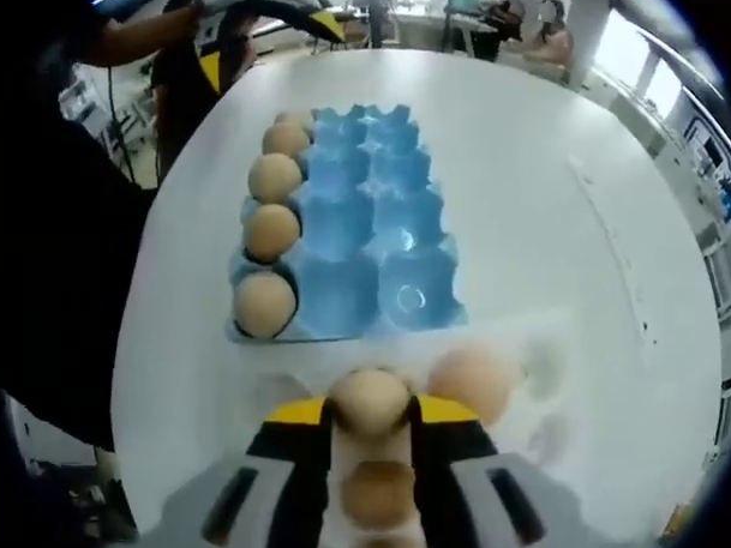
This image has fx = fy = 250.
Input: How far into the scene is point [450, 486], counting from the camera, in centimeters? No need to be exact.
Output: 4cm
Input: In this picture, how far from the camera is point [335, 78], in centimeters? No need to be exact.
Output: 34cm
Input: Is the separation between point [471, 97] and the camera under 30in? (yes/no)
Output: yes
